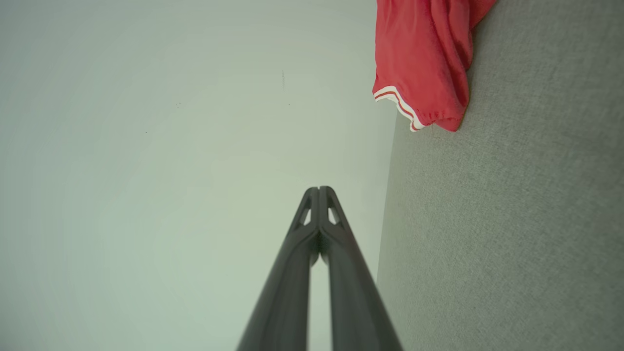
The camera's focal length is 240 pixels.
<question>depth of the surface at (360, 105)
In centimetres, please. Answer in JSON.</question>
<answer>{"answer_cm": 56.3}</answer>
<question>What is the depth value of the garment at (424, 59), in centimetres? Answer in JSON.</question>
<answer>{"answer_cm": 21.4}</answer>
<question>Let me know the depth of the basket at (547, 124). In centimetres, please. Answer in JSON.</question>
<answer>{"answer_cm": null}</answer>
